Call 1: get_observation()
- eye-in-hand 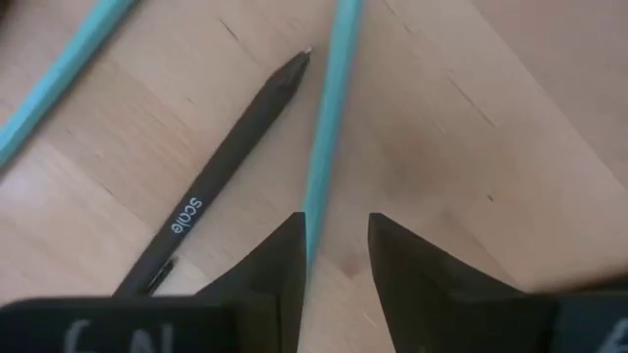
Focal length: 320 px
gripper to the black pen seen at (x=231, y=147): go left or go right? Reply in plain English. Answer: Relative to the end effector, the black pen seen at (x=231, y=147) falls on the left.
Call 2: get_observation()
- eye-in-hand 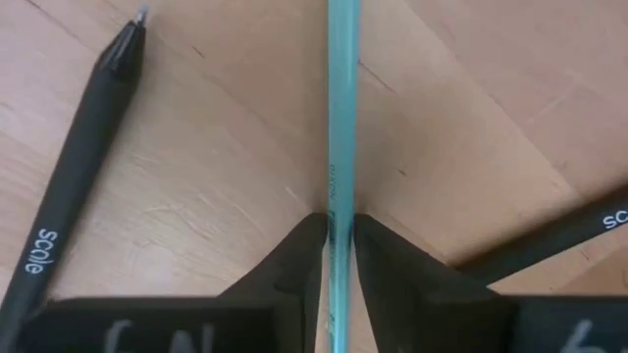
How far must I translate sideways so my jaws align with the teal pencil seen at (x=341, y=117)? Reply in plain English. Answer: Relative to the jaws, the side-to-side position of the teal pencil seen at (x=341, y=117) is 0.1 inches to the left.
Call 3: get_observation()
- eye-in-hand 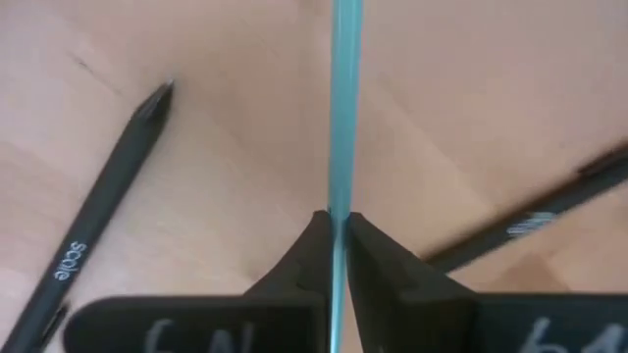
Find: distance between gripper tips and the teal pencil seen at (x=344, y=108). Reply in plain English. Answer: The straight-line distance between the gripper tips and the teal pencil seen at (x=344, y=108) is 1.7 inches.
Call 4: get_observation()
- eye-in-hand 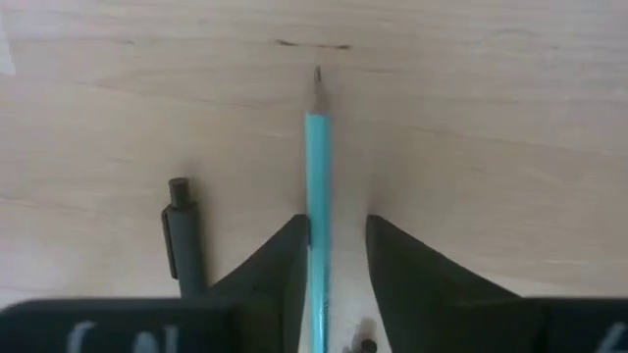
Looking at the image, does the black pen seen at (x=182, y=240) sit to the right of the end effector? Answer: no
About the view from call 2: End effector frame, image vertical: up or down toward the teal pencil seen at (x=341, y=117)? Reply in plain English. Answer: From the wrist cam's viewpoint, getting the tool on the teal pencil seen at (x=341, y=117) means going up.
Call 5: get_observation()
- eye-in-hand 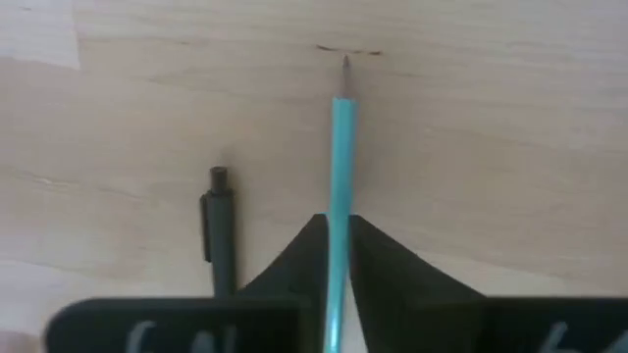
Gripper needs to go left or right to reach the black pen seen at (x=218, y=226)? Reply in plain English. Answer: Compared with the jaws, the black pen seen at (x=218, y=226) is off to the left.
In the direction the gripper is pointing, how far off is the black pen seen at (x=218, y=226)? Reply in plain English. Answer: Only counting the approach direction, the black pen seen at (x=218, y=226) is forward of the fingertip plane by 0.5 inches.
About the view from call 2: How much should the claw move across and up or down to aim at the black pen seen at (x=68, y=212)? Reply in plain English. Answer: In the wrist camera view, aligning the jaws with the black pen seen at (x=68, y=212) takes a move of 3.2 inches to the left and 0.6 inches up.
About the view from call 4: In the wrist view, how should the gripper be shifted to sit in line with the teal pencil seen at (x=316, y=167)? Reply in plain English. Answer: Depth aside, aligning with the teal pencil seen at (x=316, y=167) needs a move of 0.4 inches to the left and 0.9 inches up.
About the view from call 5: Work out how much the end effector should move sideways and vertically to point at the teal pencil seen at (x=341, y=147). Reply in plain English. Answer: Getting the TCP in line with the teal pencil seen at (x=341, y=147) takes 0.0 inches to the left and 1.0 inches up.
